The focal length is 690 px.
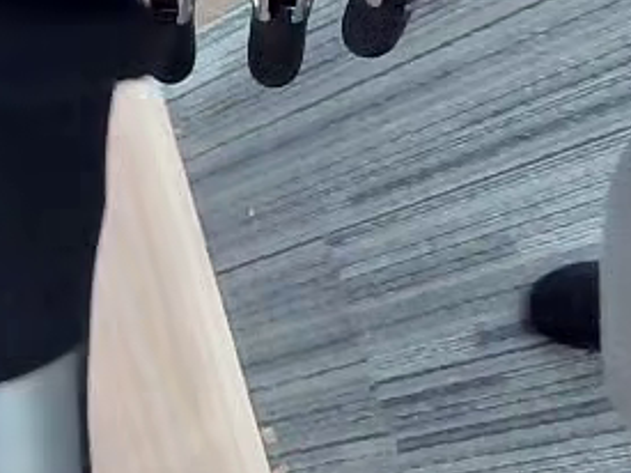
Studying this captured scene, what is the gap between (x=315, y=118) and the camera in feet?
2.193

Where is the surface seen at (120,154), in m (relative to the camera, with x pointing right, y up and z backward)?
(-0.194, 0.082, -0.666)

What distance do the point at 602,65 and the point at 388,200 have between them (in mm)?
193

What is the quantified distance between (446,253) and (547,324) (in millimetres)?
95

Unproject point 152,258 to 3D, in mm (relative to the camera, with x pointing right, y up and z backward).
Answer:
(-155, -21, -646)

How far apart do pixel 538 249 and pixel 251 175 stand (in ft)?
0.862

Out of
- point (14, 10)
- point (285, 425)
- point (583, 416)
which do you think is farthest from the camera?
point (285, 425)

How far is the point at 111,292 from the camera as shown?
656mm

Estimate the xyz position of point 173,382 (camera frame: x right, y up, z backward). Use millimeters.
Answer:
(-132, -137, -631)

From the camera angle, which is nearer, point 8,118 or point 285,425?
point 8,118

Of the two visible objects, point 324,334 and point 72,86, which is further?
point 324,334

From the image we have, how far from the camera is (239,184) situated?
69.0cm

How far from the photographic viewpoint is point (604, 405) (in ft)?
1.920

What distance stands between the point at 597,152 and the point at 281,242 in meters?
0.271

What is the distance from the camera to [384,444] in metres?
0.636

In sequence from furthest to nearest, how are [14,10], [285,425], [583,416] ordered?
[285,425], [583,416], [14,10]

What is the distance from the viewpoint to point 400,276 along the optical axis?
0.638 m

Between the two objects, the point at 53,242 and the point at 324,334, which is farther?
the point at 324,334

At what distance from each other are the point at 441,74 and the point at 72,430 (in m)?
0.612

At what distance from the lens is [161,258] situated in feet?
2.105

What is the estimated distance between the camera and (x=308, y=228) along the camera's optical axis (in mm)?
665

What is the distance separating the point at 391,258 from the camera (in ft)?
2.102

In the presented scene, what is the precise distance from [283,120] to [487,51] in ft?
0.613
